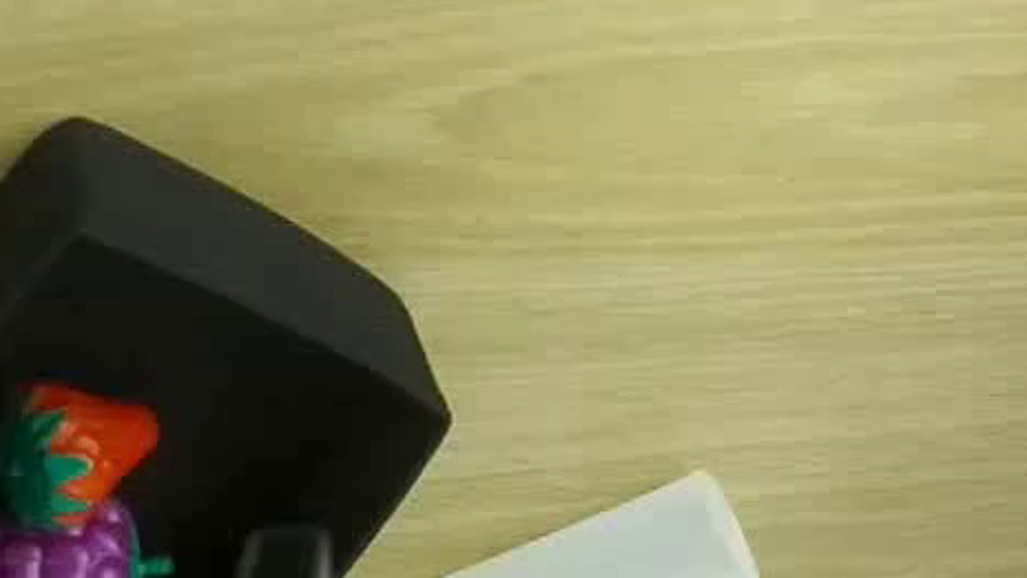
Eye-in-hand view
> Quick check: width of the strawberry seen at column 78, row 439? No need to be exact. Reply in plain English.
It measures about 44 millimetres.
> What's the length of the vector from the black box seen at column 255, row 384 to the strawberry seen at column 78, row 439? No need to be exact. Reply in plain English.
About 74 millimetres.
